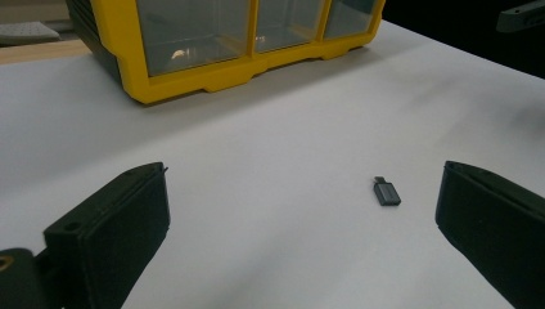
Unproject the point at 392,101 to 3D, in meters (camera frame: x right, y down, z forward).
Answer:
(0.146, -0.065, 0.339)

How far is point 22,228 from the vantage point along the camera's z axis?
157 mm

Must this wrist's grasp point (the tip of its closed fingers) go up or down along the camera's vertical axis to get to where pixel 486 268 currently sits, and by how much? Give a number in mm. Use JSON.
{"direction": "down", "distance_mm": 23}

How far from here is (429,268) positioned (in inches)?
6.88

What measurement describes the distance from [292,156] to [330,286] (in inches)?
4.28

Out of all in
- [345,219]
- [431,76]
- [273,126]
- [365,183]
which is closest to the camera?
[345,219]

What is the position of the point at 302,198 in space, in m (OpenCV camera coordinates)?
(0.022, 0.032, 0.202)

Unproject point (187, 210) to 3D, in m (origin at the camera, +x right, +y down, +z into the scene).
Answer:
(-0.056, 0.036, 0.182)

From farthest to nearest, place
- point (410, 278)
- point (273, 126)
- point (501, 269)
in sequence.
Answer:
point (273, 126) → point (410, 278) → point (501, 269)

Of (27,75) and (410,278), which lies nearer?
(410,278)

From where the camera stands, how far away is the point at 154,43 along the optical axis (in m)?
0.235

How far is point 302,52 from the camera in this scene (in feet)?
1.186

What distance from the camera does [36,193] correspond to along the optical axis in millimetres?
174

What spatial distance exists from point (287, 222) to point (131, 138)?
14.2cm

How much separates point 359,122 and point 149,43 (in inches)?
8.27

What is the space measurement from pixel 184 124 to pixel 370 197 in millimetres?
168

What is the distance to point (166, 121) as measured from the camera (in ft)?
0.808

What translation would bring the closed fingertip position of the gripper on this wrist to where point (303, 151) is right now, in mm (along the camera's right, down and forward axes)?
(18, -10, 130)

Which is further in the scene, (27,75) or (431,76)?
(431,76)

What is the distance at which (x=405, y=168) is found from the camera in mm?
246

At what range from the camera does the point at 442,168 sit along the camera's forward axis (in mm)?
253

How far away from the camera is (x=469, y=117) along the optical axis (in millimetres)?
335

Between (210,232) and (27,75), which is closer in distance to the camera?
(210,232)

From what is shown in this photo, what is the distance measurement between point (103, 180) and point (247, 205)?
0.326 feet

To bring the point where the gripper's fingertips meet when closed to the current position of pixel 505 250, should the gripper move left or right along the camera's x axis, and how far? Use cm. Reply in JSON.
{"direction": "right", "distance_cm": 4.8}

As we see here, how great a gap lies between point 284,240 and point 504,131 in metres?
0.309

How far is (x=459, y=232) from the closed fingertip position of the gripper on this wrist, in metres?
0.058
